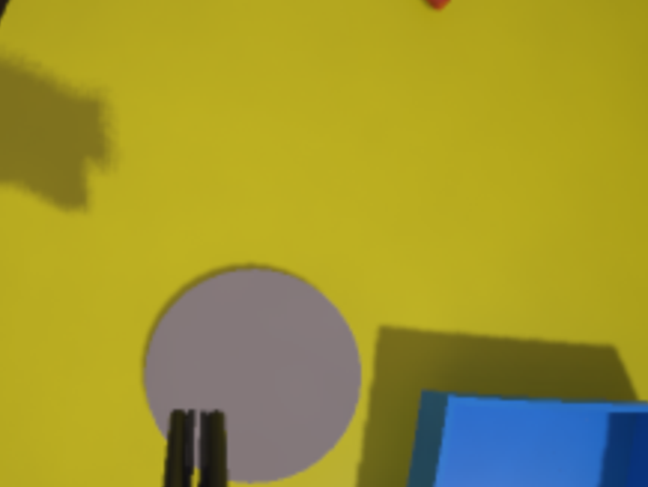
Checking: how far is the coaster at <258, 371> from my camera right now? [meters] Approximately 0.229 m.
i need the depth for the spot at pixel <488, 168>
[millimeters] Estimated at 258 mm.
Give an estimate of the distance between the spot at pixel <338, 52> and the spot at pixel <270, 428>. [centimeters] That's roughly 16.8 cm.
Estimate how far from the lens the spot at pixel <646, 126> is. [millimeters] Maybe 272 mm.
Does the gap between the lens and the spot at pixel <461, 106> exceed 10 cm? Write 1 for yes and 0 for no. 1
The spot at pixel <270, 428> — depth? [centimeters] Depth: 22.6 cm.
